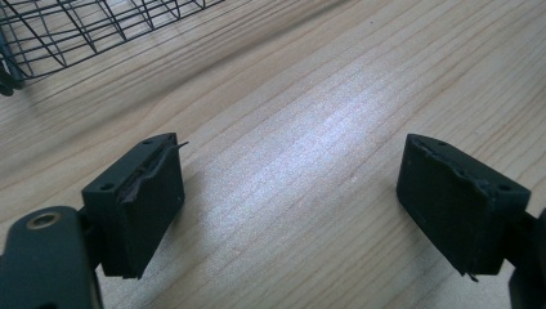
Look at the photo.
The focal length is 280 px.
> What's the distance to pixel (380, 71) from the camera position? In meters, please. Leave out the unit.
0.125
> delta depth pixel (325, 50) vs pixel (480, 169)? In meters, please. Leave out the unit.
0.062
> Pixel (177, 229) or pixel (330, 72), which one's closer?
pixel (177, 229)
